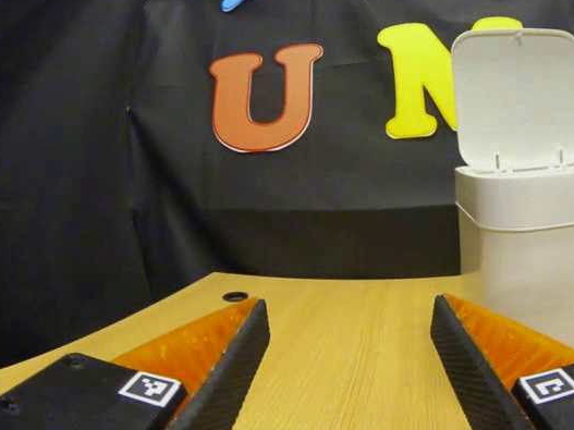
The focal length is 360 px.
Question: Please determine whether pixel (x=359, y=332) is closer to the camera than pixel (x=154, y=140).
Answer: yes

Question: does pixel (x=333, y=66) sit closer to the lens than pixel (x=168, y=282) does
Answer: yes

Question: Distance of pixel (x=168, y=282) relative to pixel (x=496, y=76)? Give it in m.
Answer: about 0.917 m

